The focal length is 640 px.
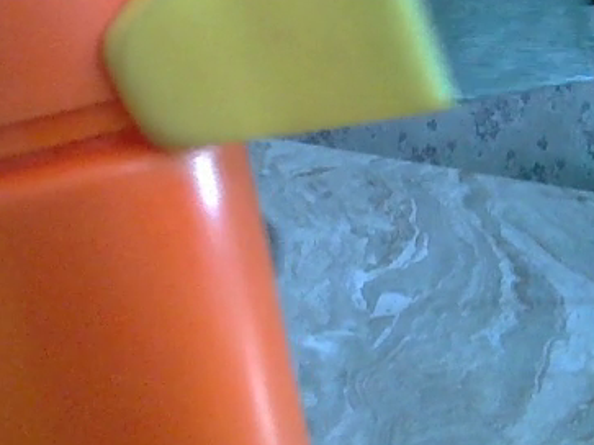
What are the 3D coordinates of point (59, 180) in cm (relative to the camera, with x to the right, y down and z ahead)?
(-2.6, -0.5, 6.8)

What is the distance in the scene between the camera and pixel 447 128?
0.685m

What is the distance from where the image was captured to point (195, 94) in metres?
0.071

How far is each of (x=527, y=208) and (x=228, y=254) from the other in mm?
547

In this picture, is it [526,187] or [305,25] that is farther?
[526,187]

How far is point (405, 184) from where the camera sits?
596 mm

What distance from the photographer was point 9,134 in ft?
0.225

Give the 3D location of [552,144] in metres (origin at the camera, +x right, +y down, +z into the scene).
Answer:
(0.267, -0.082, 0.682)

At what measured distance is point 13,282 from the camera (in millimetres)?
70

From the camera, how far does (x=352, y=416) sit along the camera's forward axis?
0.359m

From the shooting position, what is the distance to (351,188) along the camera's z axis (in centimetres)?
57.7

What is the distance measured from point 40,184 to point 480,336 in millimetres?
400

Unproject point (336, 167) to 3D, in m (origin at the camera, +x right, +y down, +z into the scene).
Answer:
(0.036, -0.052, 0.608)

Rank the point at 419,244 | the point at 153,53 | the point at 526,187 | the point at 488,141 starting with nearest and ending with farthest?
the point at 153,53
the point at 419,244
the point at 526,187
the point at 488,141

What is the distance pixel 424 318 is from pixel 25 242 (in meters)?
0.391

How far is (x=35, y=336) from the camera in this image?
7.3cm

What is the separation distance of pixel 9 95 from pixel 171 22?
1.9 cm

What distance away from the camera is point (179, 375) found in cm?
8.0

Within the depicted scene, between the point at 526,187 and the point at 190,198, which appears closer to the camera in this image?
the point at 190,198

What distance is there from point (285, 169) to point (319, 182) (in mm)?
36

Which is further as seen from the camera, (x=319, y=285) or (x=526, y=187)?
(x=526, y=187)

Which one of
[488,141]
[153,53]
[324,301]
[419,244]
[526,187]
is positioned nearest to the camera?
[153,53]

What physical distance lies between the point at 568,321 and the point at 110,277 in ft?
1.449
